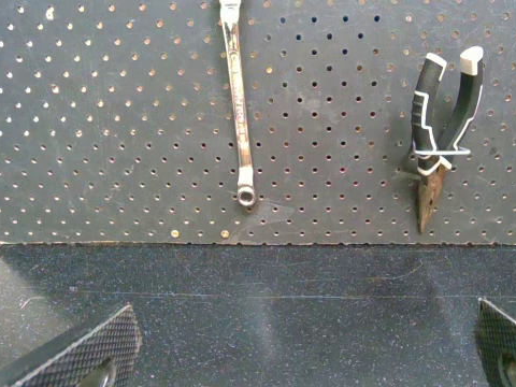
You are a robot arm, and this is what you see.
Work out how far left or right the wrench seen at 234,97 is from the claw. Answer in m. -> Left by 0.071 m
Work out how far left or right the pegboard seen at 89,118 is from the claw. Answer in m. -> Left by 0.211 m
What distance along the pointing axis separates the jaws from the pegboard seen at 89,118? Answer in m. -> 0.238 m
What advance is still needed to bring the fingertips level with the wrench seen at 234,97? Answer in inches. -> 9.3 in
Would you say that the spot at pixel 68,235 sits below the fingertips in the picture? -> No
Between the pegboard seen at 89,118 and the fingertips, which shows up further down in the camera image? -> The fingertips
